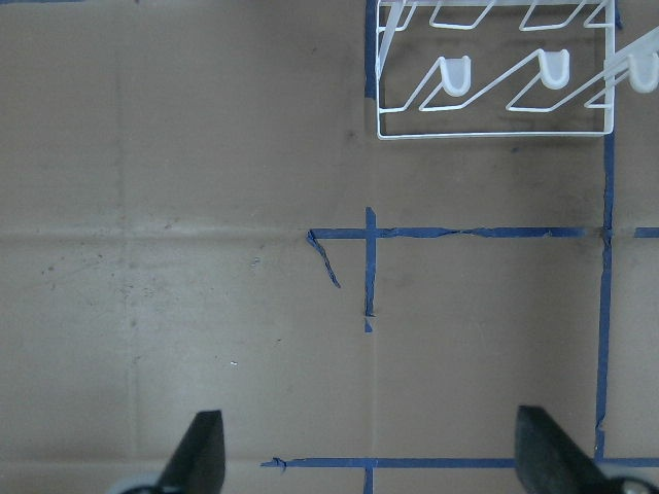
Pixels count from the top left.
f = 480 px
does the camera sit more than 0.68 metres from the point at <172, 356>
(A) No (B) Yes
A
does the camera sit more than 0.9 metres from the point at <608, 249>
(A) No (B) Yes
A
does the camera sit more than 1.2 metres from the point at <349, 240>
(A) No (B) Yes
A
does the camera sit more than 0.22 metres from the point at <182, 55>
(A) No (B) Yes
B
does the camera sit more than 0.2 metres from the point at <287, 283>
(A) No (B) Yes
B
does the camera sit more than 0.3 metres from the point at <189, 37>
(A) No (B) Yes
B
